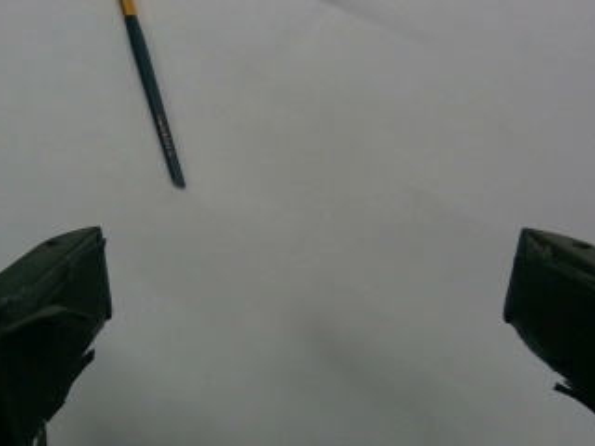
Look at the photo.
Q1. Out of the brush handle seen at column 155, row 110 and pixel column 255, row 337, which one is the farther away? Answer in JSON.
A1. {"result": "brush handle seen at column 155, row 110"}

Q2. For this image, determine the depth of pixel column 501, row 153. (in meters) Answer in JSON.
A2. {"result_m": 0.194}

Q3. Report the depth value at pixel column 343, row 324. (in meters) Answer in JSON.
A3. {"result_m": 0.160}

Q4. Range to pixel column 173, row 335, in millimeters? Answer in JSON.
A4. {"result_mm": 155}

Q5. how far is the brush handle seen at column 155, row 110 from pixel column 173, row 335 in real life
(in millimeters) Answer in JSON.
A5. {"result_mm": 109}

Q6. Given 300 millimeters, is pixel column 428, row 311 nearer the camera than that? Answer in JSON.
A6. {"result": true}

